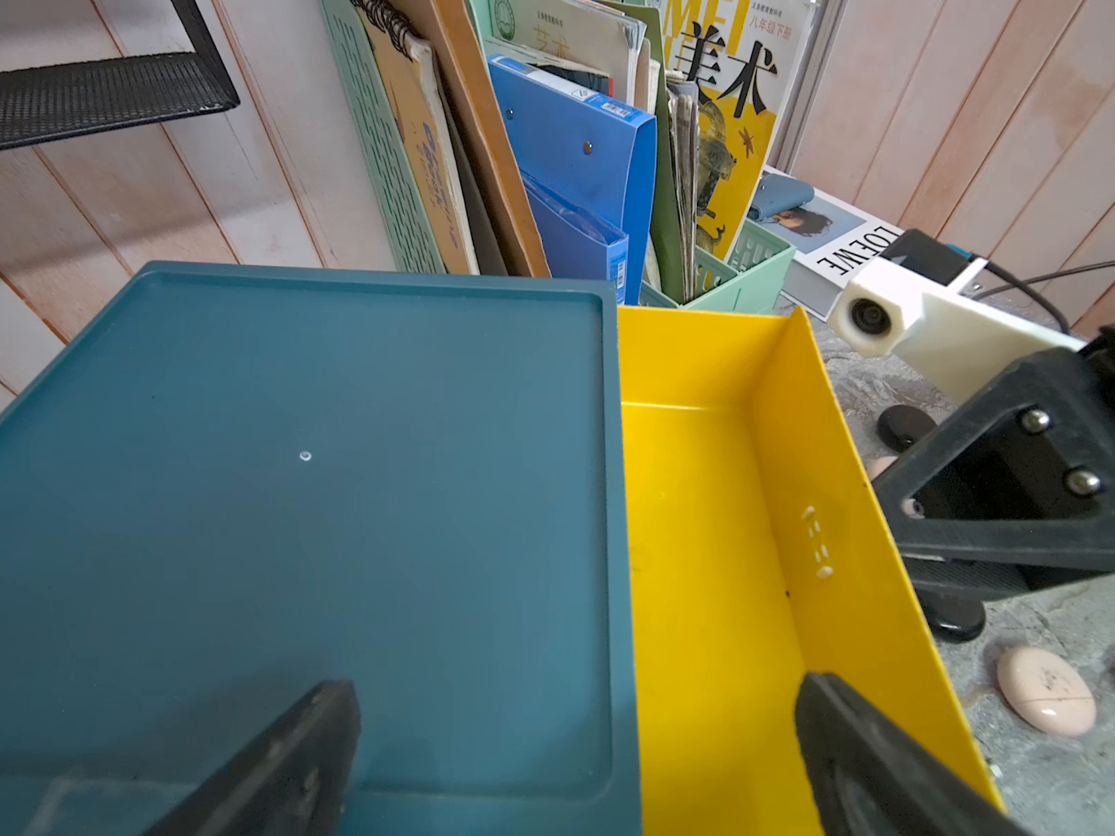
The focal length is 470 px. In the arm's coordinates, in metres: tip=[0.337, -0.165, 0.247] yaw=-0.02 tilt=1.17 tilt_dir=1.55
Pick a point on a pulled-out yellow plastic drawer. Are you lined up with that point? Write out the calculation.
Pulled-out yellow plastic drawer: at (748, 489)
Where the gripper would land if lowered straight down: (577, 711)
Gap right in the picture ≈ 0.079 m
Gap up in the picture ≈ 0.096 m
Picture right, in the arm's axes = (cos(yaw), sin(yaw)) = (cos(-0.02), sin(-0.02)) = (1.000, -0.020)
Picture up, in the arm's axes = (-sin(yaw), cos(yaw)) = (0.020, 1.000)
Move = gap right · picture right + gap up · picture up = 0.079 · (1.000, -0.020) + 0.096 · (0.020, 1.000) = (0.081, 0.094) m
Goal = tip + move = (0.337, -0.165) + (0.081, 0.094) = (0.418, -0.071) m
Distance to move = √(0.081² + 0.094²) = 0.124 m
Lined up (within 0.02 m)? 0.124 ≥ 0.02, so no
